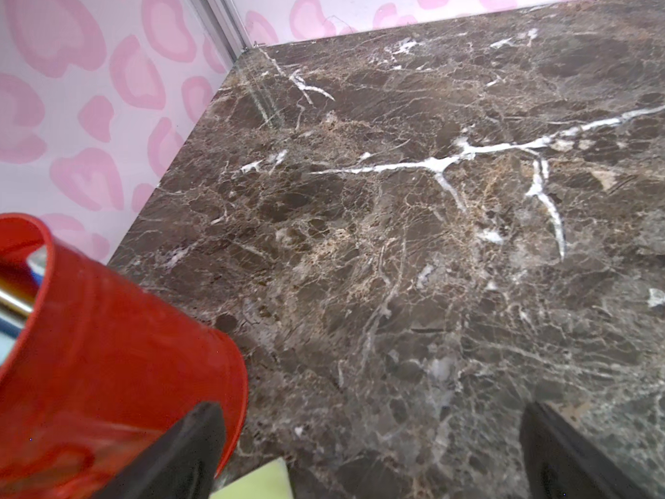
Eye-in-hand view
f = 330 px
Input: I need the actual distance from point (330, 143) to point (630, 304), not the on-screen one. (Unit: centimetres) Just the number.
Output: 22.8
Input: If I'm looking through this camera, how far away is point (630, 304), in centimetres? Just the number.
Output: 14.7
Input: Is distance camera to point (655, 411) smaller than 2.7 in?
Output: No.
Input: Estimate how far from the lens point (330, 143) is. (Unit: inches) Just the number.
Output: 11.0
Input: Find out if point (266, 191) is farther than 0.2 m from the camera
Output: Yes.
